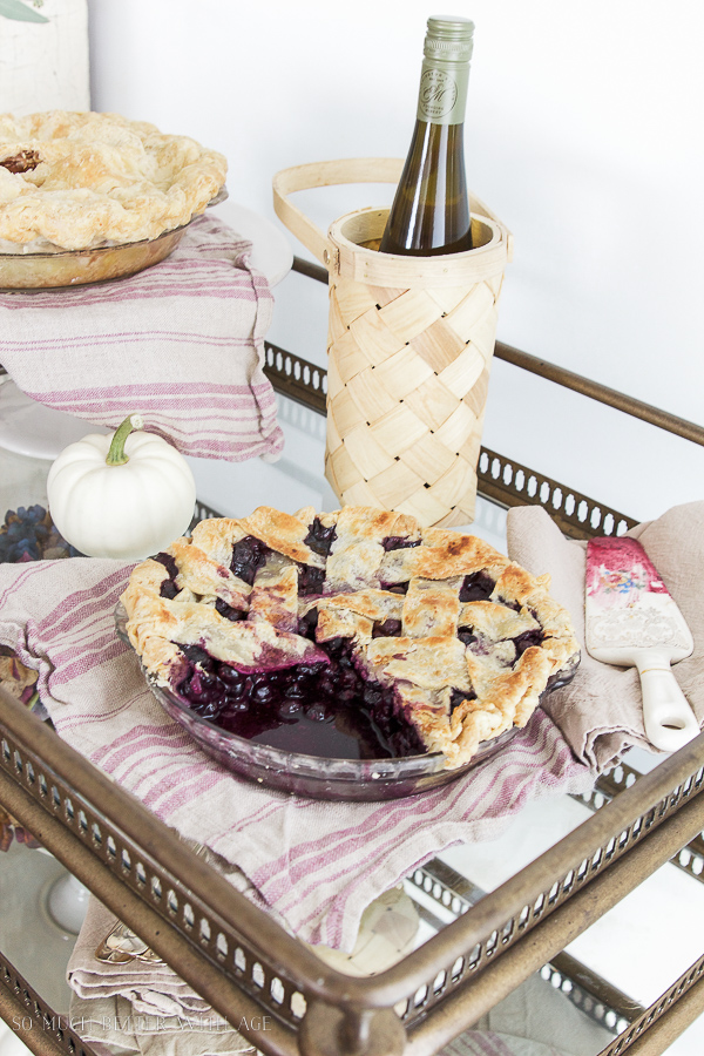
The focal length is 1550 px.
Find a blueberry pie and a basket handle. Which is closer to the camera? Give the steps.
Blueberry pie: at (347, 634), depth ≈ 85.0 cm
Basket handle: at (333, 178), depth ≈ 112.0 cm
Depths: 85.0 < 112.0
Closer to the camera: blueberry pie
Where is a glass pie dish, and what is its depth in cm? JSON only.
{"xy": [309, 765], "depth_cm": 77.6}
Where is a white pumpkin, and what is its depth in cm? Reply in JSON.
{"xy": [121, 493], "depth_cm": 98.9}
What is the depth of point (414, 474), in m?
1.02
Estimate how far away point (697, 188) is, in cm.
106.7
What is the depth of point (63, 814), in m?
0.80
